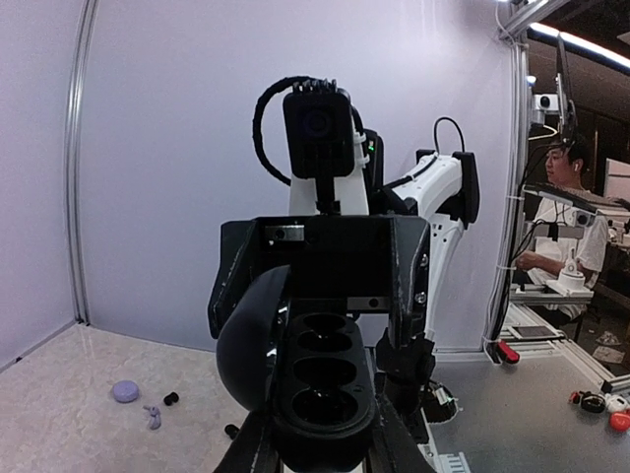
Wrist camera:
Depth reading at the point at [532, 374]?
A. 52 inches B. 248 inches C. 24 inches D. 113 inches

C. 24 inches

How far is the lavender earbud at [153, 418] from where the picture was taken?
A. 32 inches B. 59 inches C. 10 inches D. 18 inches

D. 18 inches

Is the black earbud at [170, 398] or is the point at [229, 85] the farther one from the camera?
A. the point at [229, 85] B. the black earbud at [170, 398]

A. the point at [229, 85]

Given the point at [79, 322] and the point at [213, 307], return the one farther from the camera.
A. the point at [79, 322] B. the point at [213, 307]

A. the point at [79, 322]

Say whether the point at [560, 356] is located less than 10 inches from the camera that shot this.
A. Yes B. No

B. No

